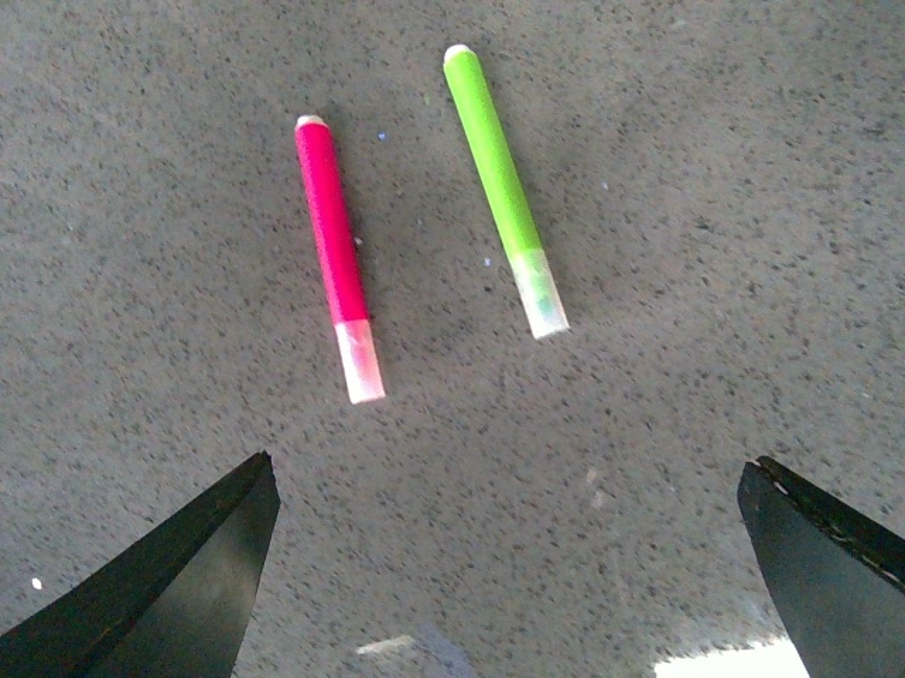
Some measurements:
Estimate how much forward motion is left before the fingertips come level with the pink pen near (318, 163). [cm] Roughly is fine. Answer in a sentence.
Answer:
The approach-axis offset between the TCP and the pink pen near (318, 163) is 18 cm.
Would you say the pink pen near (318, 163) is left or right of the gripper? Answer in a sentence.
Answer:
With the gripper as reference, the pink pen near (318, 163) sits to the left.
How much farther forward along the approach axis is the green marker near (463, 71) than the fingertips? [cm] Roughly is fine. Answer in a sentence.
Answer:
The forward distance from the fingertips along the tool axis to the green marker near (463, 71) is 19 cm.
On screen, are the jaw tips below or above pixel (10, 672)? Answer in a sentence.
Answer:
The jaw tips appear above pixel (10, 672) in the shot.
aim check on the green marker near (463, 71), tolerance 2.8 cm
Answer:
nope
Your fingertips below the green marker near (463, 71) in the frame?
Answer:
Yep.
